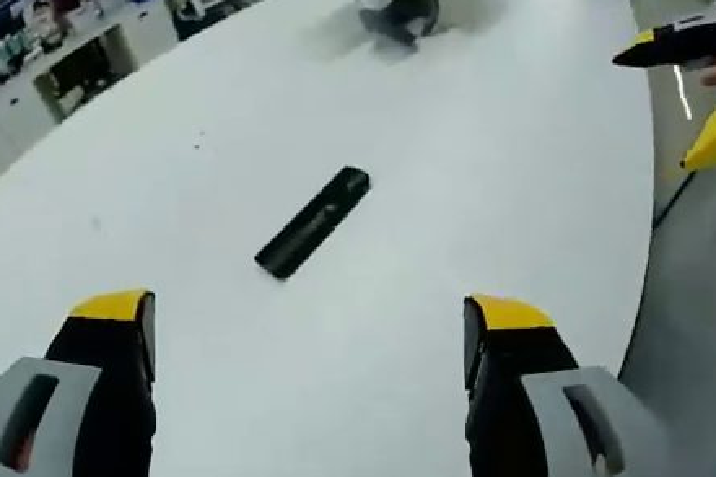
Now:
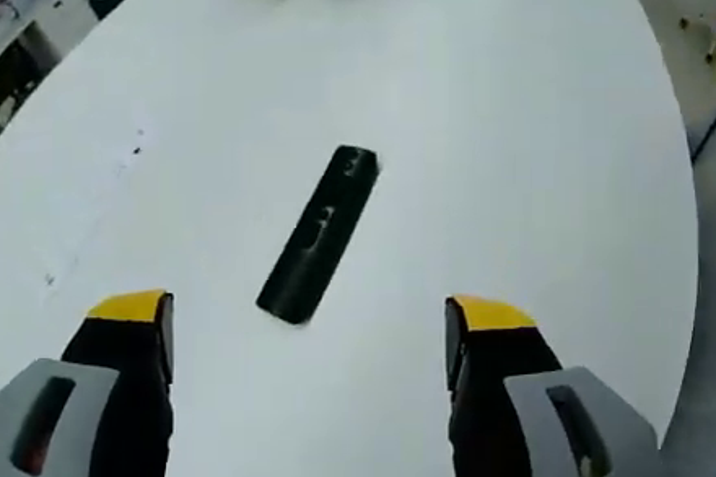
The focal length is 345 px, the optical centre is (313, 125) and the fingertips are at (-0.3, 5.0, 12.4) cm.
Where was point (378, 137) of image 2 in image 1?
[381, 163]
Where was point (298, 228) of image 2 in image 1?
[300, 215]
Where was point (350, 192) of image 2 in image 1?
[343, 199]
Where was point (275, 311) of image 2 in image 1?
[268, 267]
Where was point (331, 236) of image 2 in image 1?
[321, 224]
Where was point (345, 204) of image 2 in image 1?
[338, 205]
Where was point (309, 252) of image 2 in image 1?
[304, 231]
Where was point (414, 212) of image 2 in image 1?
[387, 221]
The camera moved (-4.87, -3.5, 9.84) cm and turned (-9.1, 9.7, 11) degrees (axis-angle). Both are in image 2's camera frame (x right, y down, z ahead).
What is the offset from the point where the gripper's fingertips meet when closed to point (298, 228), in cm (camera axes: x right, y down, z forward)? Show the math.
Match in image 1: (300, 215)
Lens distortion: small
With the camera's turn undone = (300, 215) rotated by (9.1, -9.7, -11) degrees = (254, 166)
Parallax in y = 166 − 228 = -62 px
Pixels from centre = 166 − 125 = 41 px
Depth = (focal length × move down − pixels from centre × move ahead) / parallax = (345 × (-3.5) − 41 × 9.84) / (-62) = (-1207.5 − 403.44) / (-62) = -1610.94 / (-62) = 26.0 cm
Right of the camera ≈ -1.1 cm
Down from the camera ≈ 8.0 cm
From the fingertips = (right, down, depth) − fingertips = (-1.1, 8.0, 26.0) − (-0.3, 5.0, 12.4) = (-0.8, 3.0, 13.6) cm
Between the fingers? no
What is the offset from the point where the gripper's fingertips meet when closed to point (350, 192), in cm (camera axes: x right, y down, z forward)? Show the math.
Match in image 1: (343, 199)
Lens distortion: small
With the camera's turn undone = (343, 199) rotated by (9.1, -9.7, -11) degrees = (293, 142)
Parallax in x = 293 − 350 = -57 px
Pixels from centre = 293 − 313 = -20 px
Depth = (focal length × move right − pixels from centre × move ahead) / parallax = (345 × (-4.87) − (-20) × 9.84) / (-57) = (-1680.15 − (-196.8)) / (-57) = -1483.35 / (-57) = 26.0 cm
Right of the camera ≈ 2.9 cm
Down from the camera ≈ 5.2 cm
From the fingertips = (right, down, depth) − fingertips = (2.9, 5.2, 26.0) − (-0.3, 5.0, 12.4) = (3.2, 0.2, 13.6) cm
Between the fingers? no
